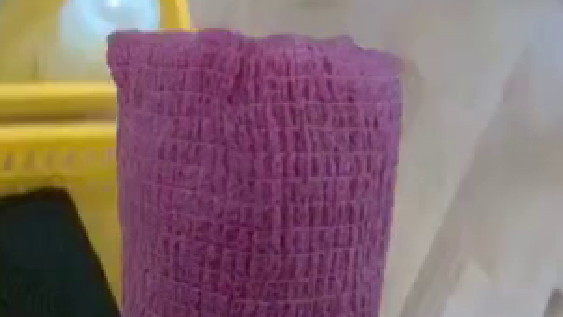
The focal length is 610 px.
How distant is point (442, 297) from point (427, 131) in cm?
9.2

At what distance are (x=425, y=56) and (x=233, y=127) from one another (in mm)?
318

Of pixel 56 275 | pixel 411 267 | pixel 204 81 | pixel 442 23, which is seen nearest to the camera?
pixel 204 81

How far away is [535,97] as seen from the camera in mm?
419

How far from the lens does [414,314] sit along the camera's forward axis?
0.317 m

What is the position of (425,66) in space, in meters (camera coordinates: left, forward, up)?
(-0.080, 0.370, 0.051)

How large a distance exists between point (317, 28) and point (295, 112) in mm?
269

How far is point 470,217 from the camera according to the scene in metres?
0.358

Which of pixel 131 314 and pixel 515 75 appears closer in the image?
pixel 131 314

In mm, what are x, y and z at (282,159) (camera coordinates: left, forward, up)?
(0, 71, 0)

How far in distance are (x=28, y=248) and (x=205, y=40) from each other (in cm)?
14.2

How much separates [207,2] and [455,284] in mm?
196

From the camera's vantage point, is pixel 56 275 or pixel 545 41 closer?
pixel 56 275

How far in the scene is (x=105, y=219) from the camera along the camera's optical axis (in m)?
0.223

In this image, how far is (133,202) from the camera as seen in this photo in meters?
0.077

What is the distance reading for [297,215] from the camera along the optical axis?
0.072m

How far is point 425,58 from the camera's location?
0.372 meters

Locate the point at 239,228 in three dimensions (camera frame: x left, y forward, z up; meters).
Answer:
(0.005, 0.071, -0.008)

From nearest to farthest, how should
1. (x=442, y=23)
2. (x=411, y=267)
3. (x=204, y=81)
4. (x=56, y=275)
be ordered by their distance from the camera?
(x=204, y=81)
(x=56, y=275)
(x=411, y=267)
(x=442, y=23)

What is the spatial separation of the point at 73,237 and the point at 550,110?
336 millimetres

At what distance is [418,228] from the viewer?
33.5cm

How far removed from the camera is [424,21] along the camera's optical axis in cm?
38.0

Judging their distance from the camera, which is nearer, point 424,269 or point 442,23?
point 424,269
